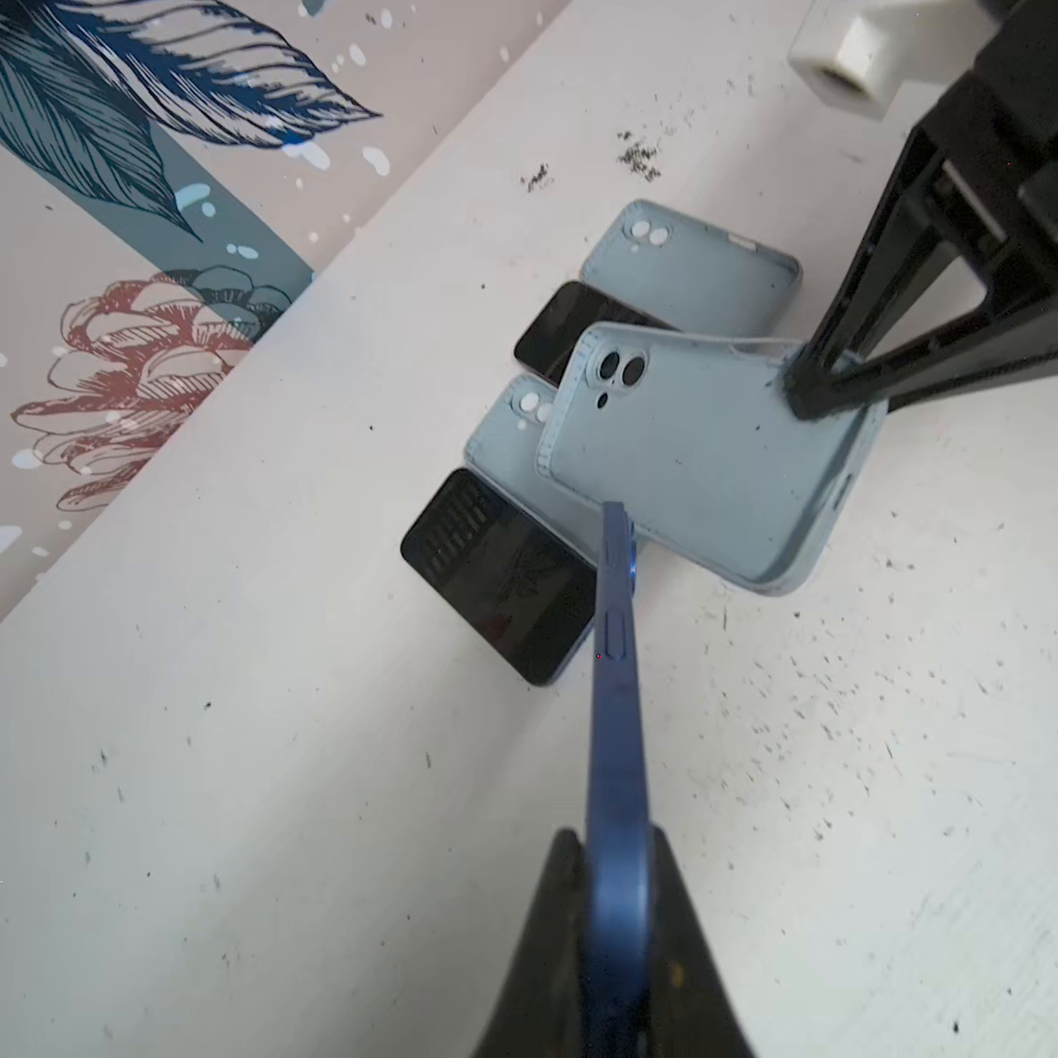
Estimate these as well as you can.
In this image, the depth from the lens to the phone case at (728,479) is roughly 20.9 centimetres.
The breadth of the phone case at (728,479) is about 7.7 centimetres.
